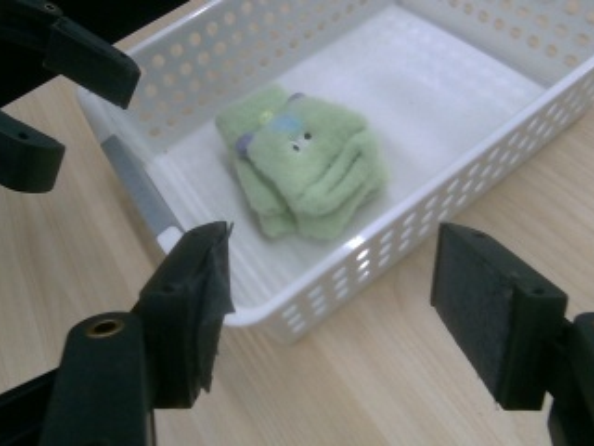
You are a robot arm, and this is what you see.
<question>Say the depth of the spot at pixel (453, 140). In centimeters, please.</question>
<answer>28.3 centimeters</answer>
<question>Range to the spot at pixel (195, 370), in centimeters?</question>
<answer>7.1 centimeters</answer>
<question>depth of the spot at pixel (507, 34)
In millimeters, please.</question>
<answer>301 millimeters</answer>
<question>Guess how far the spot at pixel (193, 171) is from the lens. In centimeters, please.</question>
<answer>31.2 centimeters</answer>
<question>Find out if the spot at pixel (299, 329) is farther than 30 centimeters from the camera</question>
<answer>nope</answer>
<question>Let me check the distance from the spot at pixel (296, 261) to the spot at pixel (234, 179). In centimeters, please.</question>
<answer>8.3 centimeters</answer>
